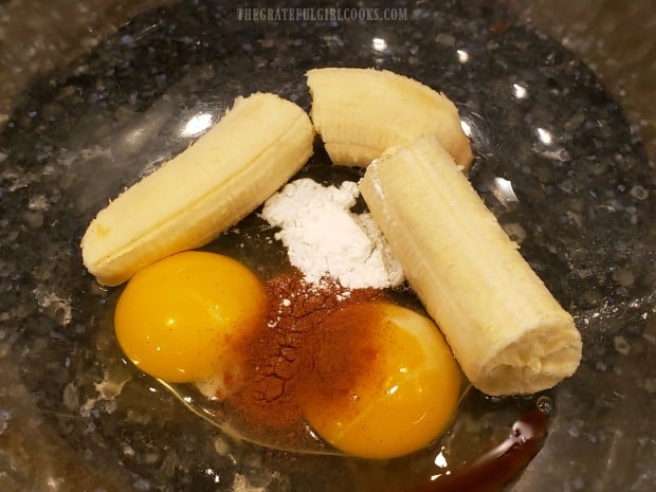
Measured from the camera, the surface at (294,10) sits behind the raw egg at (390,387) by 3 inches.
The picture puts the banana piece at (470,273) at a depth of 10 inches.
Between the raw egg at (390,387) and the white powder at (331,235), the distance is 2 inches.
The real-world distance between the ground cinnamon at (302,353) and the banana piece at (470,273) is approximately 2 inches.
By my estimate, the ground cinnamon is 10 inches from the camera.
